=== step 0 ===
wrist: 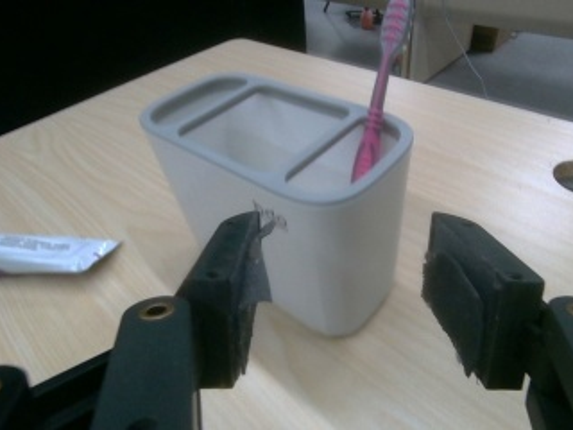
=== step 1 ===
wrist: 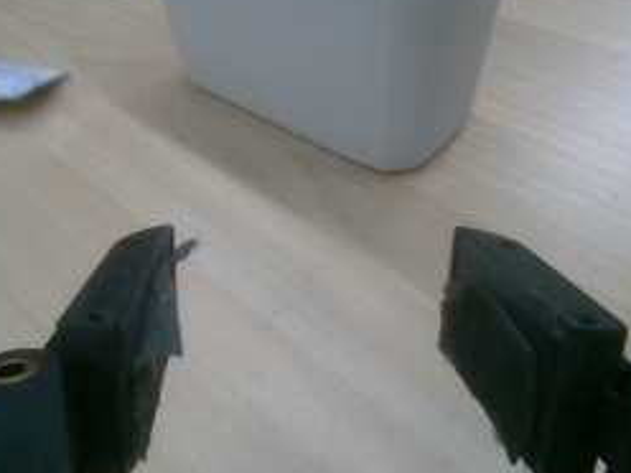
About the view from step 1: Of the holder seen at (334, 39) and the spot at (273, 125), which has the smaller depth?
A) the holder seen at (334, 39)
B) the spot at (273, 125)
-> A
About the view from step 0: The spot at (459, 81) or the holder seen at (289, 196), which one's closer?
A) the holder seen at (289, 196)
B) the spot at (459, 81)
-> A
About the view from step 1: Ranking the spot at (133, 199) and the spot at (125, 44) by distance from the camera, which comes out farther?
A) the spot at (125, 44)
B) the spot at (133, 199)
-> A
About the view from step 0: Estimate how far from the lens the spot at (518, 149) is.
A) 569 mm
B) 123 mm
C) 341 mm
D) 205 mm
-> C
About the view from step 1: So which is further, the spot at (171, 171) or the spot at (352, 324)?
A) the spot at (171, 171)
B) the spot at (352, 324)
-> A
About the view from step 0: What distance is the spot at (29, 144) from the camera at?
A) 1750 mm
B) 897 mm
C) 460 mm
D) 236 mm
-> C
